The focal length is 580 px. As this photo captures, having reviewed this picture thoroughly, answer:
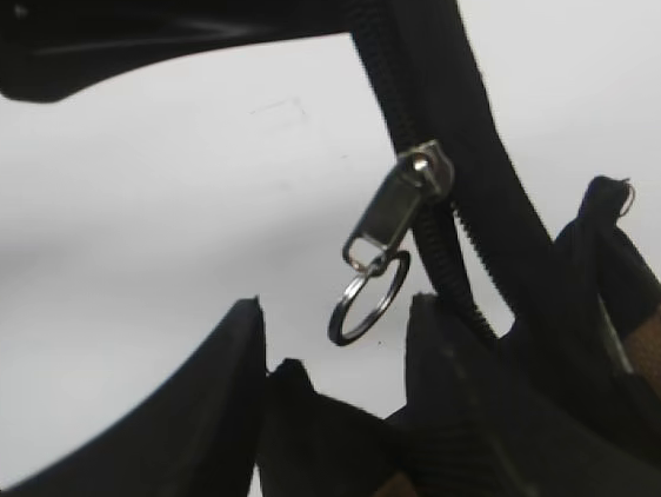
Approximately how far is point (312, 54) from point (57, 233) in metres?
0.232

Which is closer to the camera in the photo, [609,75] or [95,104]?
[609,75]

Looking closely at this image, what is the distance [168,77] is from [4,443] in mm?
290

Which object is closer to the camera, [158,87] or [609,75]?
[609,75]

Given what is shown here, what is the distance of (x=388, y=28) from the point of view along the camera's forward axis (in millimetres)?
99

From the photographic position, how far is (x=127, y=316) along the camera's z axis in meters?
0.365

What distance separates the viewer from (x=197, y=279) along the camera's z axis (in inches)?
14.51

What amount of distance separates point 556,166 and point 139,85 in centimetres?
33.1

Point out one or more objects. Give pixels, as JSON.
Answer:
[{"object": "zipper", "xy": [398, 213]}]

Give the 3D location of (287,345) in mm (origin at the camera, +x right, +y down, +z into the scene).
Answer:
(-25, 55, 333)

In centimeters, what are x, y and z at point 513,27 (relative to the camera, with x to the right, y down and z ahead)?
(13.9, -16.8, 43.3)

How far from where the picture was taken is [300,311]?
34.3cm

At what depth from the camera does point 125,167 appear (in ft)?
1.410

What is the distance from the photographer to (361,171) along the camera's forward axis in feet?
1.268

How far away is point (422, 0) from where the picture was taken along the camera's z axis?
99 mm

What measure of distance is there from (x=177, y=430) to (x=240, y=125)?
377 mm

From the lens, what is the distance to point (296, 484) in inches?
4.51
